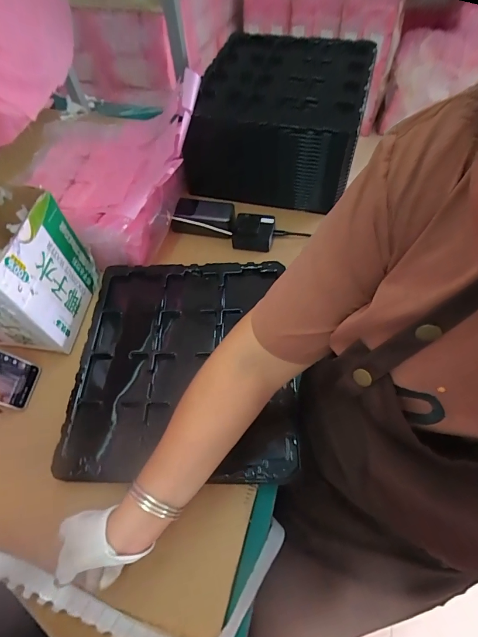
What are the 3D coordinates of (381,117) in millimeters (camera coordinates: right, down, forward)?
(815, -1144, 2089)

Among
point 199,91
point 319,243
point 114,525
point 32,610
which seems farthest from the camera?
point 199,91

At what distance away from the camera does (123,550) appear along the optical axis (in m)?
0.360

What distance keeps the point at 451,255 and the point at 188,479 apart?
1.041 feet

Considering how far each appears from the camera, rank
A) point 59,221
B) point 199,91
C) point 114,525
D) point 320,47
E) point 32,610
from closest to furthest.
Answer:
point 114,525 → point 32,610 → point 59,221 → point 199,91 → point 320,47

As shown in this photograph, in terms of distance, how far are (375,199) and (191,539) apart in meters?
0.455

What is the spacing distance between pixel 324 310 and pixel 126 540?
31.4 centimetres

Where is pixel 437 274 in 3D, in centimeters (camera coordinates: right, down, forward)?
(13.0, -2.9, 23.4)

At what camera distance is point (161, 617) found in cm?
40.7

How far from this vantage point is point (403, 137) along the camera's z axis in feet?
0.834

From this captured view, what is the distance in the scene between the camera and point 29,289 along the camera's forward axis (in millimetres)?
513

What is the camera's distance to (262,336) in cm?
36.4

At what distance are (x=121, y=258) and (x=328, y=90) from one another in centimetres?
53.2

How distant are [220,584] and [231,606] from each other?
0.085 ft

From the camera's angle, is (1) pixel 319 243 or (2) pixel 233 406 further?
(2) pixel 233 406

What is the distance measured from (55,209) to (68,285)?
0.405 feet

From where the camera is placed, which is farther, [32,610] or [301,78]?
[301,78]

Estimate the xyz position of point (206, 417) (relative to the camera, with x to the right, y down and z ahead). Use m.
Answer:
(-0.034, 0.107, 0.373)

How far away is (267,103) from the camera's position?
724 millimetres

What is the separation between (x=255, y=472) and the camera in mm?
461

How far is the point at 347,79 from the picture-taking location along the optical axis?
76.8 centimetres

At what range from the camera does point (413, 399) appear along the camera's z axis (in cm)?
28.4

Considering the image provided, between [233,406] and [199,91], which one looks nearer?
[233,406]
